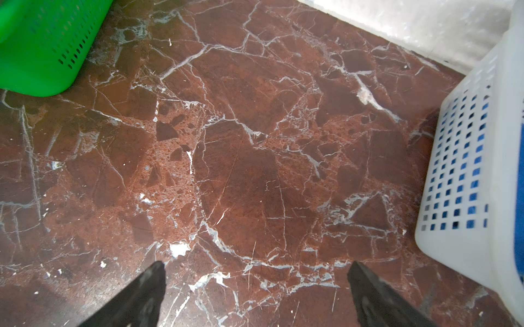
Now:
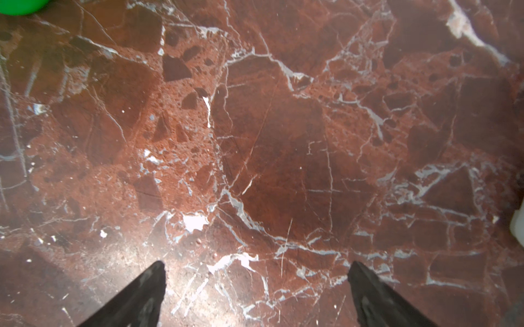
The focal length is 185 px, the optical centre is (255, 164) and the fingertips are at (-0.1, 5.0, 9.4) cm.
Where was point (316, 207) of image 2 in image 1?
[273, 231]
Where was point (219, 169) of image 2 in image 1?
[198, 205]
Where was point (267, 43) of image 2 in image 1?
[234, 111]
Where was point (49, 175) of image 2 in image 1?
[60, 218]
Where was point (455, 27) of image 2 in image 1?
[363, 98]
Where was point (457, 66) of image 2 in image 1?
[366, 123]
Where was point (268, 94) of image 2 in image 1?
[235, 147]
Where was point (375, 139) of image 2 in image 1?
[314, 177]
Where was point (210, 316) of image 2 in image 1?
out of view
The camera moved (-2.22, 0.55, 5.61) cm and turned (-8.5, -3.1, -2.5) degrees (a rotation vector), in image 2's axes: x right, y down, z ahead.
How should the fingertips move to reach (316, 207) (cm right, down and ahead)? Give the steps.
In image 1: (273, 231)
Lens distortion: small
Corrected for the turn = (273, 231) rotated by (8.5, 3.1, 2.5) degrees = (280, 203)
Parallax in x = 280 - 316 = -36 px
Pixels from centre = 280 - 255 = 25 px
Depth = (focal length * move right - pixels from centre * move ahead) / parallax = (185 * (-2.22) - 25 * 5.61) / (-36) = (-410.7 - 140.25) / (-36) = -550.95 / (-36) = 15.3 cm
Right of the camera: about 5.1 cm
Down from the camera: about 3.4 cm
From the fingertips = (right, down, depth) - fingertips = (5.1, 3.4, 15.3) - (-0.1, 5.0, 9.4) = (5.2, -1.6, 5.9) cm
Between the fingers? no
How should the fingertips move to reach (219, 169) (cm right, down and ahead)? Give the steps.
In image 1: (198, 205)
Lens distortion: small
Corrected for the turn = (198, 205) rotated by (8.5, 3.1, 2.5) degrees = (209, 174)
Parallax in x = 209 - 219 = -10 px
Pixels from centre = 209 - 255 = -46 px
Depth = (focal length * move right - pixels from centre * move ahead) / parallax = (185 * (-2.22) - (-46) * 5.61) / (-10) = (-410.7 - (-258.06)) / (-10) = -152.64 / (-10) = 15.3 cm
Right of the camera = (x - centre x) * depth / focal length = (219 - 255) * 15.3 / 185 = -3.0 cm
Down from the camera = (y - centre y) * depth / focal length = (169 - 164) * 15.3 / 185 = 0.4 cm
From the fingertips = (right, down, depth) - fingertips = (-3.0, 0.4, 15.3) - (-0.1, 5.0, 9.4) = (-2.9, -4.6, 5.9) cm
Between the fingers? no
